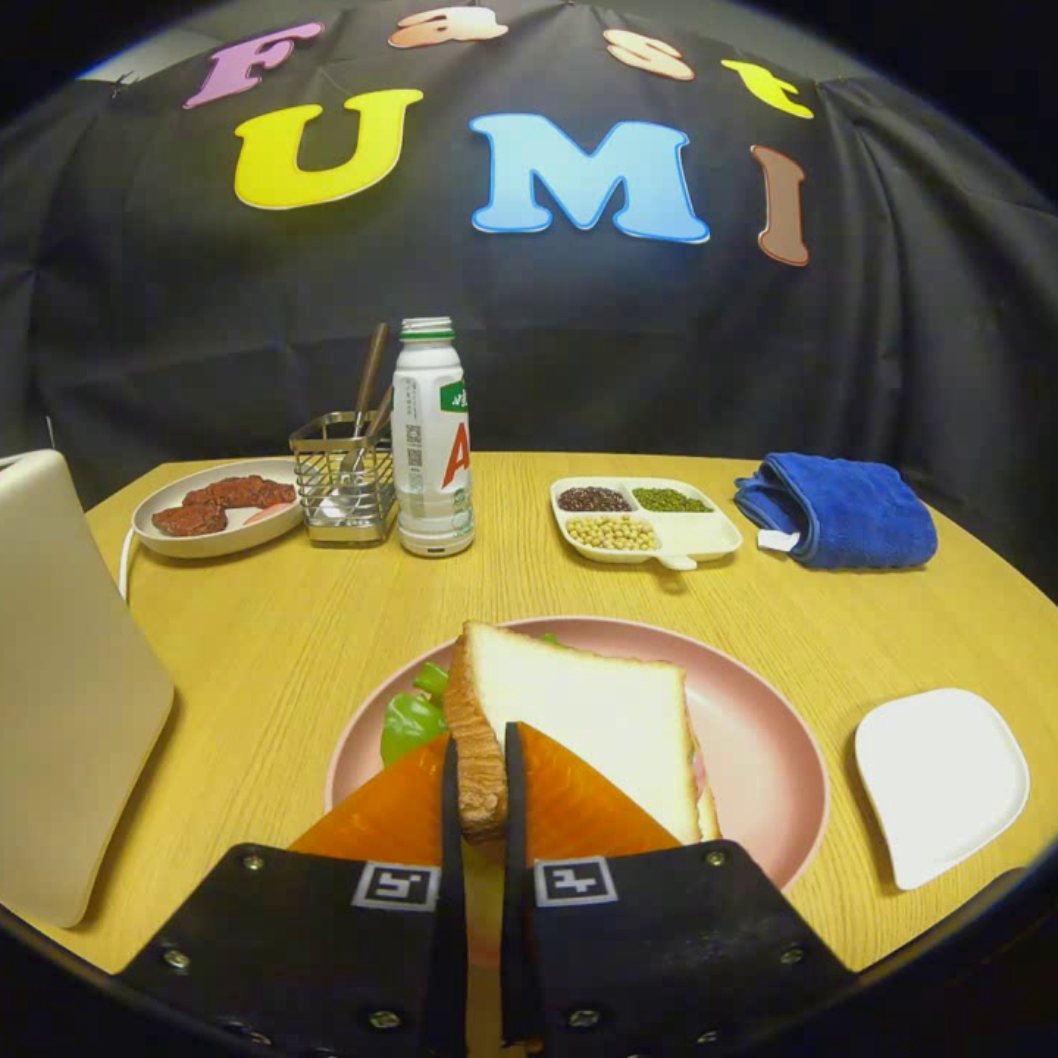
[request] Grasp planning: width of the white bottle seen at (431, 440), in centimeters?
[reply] 5.7
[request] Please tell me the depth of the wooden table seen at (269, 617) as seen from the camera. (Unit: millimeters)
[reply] 311
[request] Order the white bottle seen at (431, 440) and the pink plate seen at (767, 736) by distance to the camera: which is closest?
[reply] pink plate
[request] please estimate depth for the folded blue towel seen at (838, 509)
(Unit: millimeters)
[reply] 344
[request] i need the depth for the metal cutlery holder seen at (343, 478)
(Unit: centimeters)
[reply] 38.5
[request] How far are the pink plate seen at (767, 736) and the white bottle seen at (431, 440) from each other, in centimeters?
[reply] 30.0
